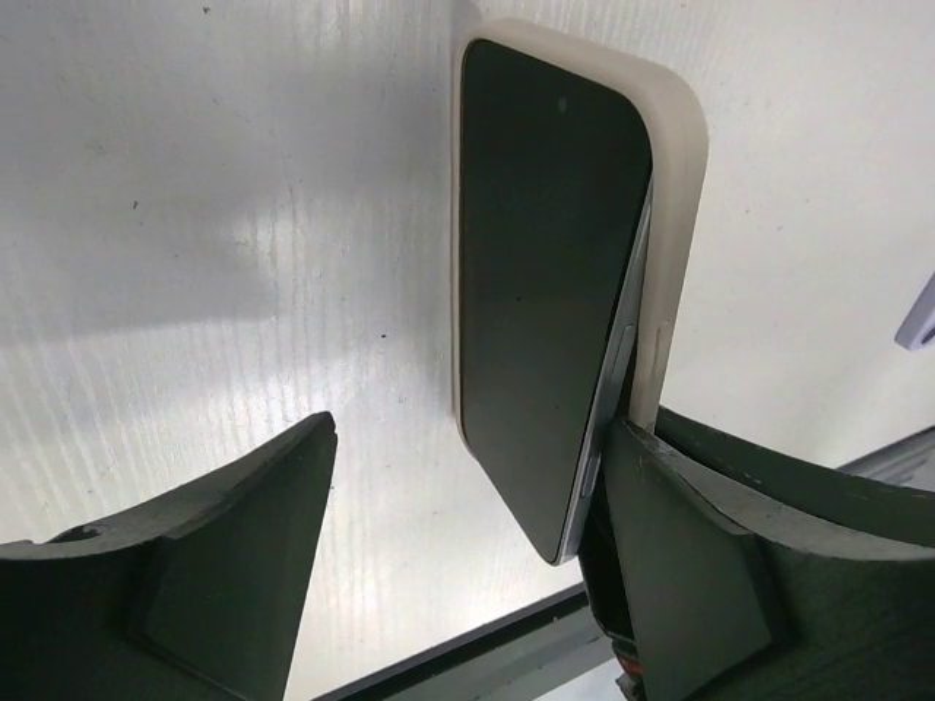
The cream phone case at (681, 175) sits 80 mm from the gripper's fingertips.
